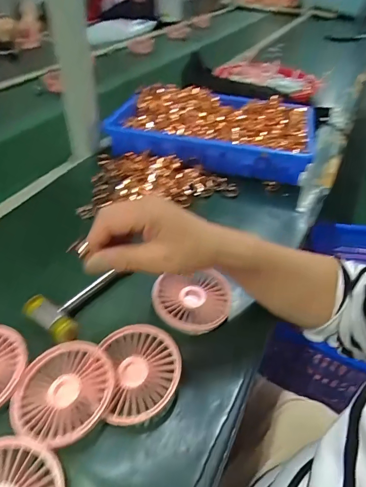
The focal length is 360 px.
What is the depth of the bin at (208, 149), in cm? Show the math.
Endpoints: (103, 130), (314, 145)
True size ≈ 42.7 cm
Apparent size = √((314 − 103)² + (145 − 130)²) = 212 px
Depth = focal length × true size / apparent size = 360 × 42.7 / 212 = 72.5 cm
